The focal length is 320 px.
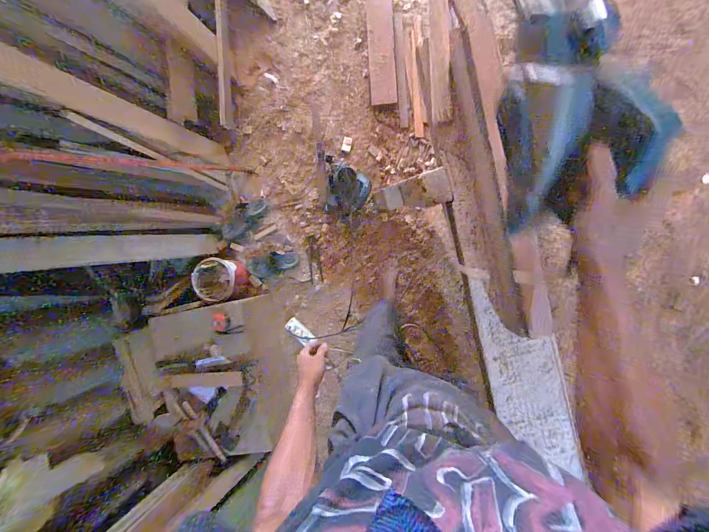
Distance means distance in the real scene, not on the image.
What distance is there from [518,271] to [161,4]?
155.2 cm

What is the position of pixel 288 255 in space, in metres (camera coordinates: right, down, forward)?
(-0.313, -0.051, 1.517)

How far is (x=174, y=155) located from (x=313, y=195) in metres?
0.618

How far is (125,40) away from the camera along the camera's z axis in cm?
111.4

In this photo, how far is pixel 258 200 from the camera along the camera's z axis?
61.12 inches

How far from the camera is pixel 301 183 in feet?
4.893

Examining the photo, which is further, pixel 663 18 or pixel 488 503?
pixel 663 18

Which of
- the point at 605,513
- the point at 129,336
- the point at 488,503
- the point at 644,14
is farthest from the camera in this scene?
the point at 644,14

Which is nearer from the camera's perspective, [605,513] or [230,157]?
[605,513]

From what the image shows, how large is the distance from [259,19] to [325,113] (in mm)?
590

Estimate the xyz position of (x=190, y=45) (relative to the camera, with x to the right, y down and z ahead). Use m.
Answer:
(-0.682, -0.920, 1.329)

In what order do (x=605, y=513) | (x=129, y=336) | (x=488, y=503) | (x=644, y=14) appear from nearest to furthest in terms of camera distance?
(x=605, y=513)
(x=488, y=503)
(x=129, y=336)
(x=644, y=14)

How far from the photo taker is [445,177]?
63.0 centimetres

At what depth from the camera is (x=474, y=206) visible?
622 millimetres

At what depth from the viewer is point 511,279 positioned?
61.7 centimetres

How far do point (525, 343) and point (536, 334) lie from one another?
0.090ft

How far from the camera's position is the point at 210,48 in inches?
54.76

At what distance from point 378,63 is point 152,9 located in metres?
0.888

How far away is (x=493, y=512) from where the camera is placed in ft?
0.907

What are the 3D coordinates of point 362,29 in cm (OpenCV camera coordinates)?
(3.5, -107.5, 144.8)

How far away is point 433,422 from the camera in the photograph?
0.479m

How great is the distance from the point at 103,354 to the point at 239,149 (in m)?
1.034
